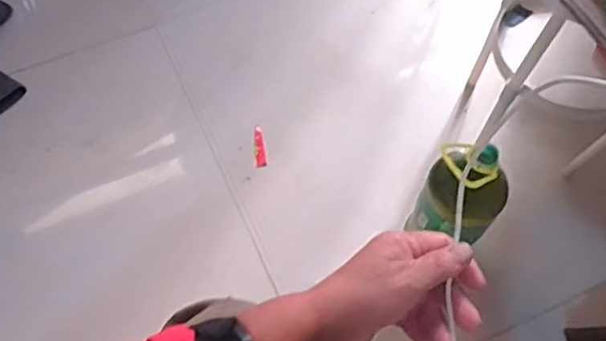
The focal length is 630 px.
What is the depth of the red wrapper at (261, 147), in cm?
114.7
